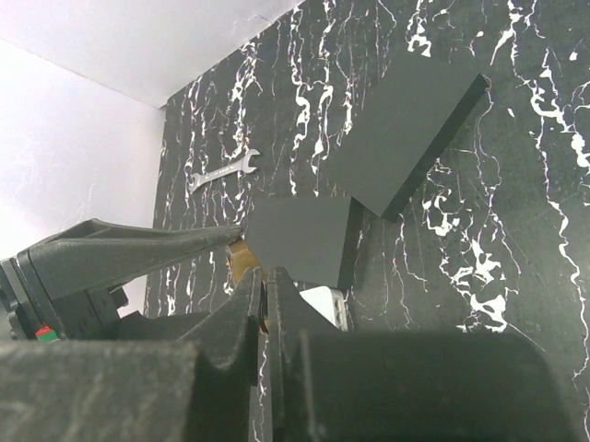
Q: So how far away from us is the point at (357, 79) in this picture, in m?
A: ~0.50 m
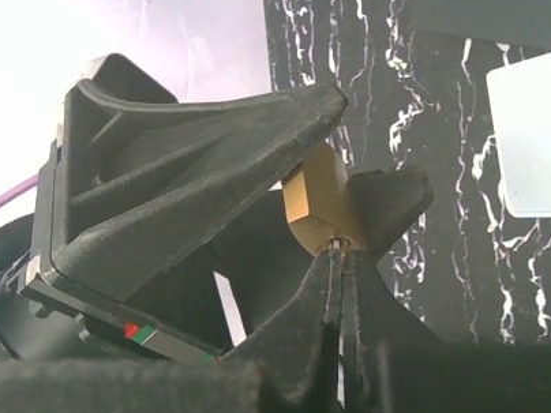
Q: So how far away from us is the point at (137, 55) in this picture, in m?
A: ~0.74 m
